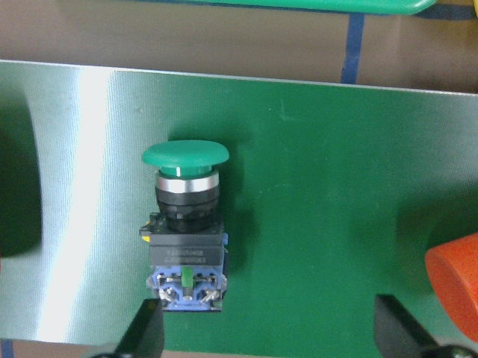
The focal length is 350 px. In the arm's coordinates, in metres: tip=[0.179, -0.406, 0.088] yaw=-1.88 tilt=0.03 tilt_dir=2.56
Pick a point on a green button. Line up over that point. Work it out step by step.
Green button: at (178, 158)
Where the gripper would land: (263, 280)
Offset right in the image ≈ -0.036 m
Offset up in the image ≈ 0.068 m
Image right, in the arm's axes = (cos(yaw), sin(yaw)) = (cos(-1.88), sin(-1.88)) = (-0.304, -0.953)
Image up, in the arm's axes = (-sin(yaw), cos(yaw)) = (0.953, -0.304)
Move = offset right × image right + offset up × image up = -0.036 × (-0.304, -0.953) + 0.068 × (0.953, -0.304) = (0.076, 0.014) m
New position = tip + move = (0.179, -0.406) + (0.076, 0.014) = (0.255, -0.392) m
Length of the move = √(0.076² + 0.014²) = 0.077 m
Lined up before the move (within 0.02 m)? 0.077 ≥ 0.02, so no
